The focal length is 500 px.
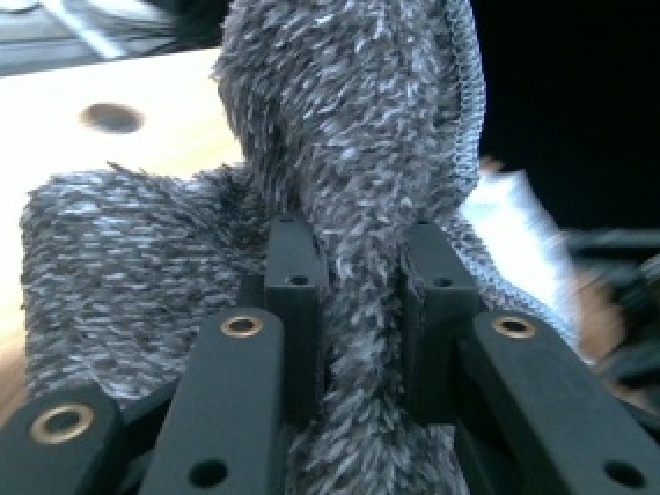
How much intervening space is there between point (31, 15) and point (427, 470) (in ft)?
7.055

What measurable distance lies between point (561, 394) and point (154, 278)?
0.103 meters

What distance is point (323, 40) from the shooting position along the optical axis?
107 millimetres

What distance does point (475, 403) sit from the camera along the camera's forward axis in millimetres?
77

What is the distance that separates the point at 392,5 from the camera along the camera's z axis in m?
0.110

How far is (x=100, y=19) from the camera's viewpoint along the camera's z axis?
186.2 cm

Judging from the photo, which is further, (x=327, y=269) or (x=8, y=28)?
(x=8, y=28)

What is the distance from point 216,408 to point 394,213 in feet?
0.184

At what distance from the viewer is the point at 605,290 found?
0.227 metres

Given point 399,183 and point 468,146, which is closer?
point 399,183

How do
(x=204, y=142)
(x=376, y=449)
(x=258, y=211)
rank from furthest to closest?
(x=204, y=142) → (x=258, y=211) → (x=376, y=449)

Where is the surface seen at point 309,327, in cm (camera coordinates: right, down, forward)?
(-0.4, 1.4, 8.5)

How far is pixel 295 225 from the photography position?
10.8cm

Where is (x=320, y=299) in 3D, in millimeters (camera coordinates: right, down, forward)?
(-2, 9, 85)

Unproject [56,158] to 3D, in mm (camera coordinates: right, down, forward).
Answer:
(-203, -66, 367)

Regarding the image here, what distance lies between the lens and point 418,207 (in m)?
0.110

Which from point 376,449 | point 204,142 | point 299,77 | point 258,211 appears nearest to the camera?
point 376,449

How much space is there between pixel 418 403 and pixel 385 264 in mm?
27

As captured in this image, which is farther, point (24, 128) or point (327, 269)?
point (24, 128)

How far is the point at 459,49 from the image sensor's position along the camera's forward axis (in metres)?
0.126

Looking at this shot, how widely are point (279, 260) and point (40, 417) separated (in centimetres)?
4.5

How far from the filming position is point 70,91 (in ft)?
1.431
